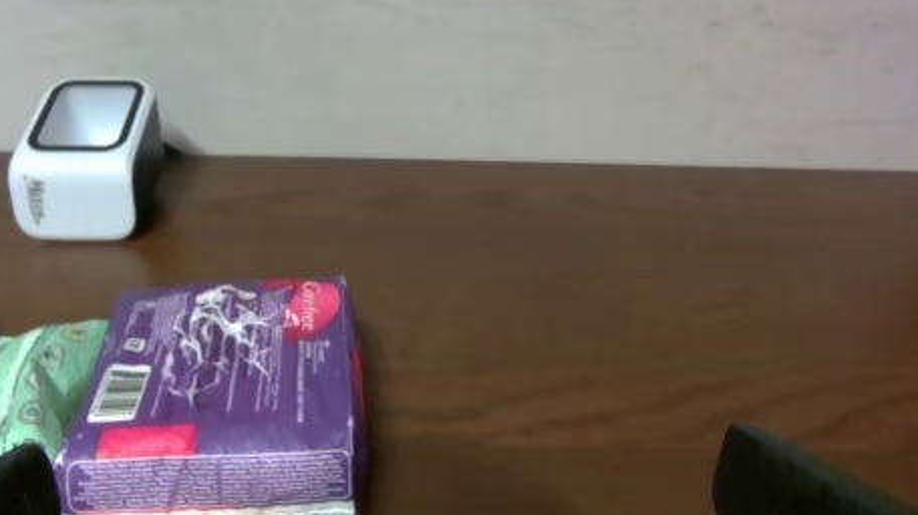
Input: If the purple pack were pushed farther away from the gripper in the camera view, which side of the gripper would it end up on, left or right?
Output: left
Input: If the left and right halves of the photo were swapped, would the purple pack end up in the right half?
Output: yes
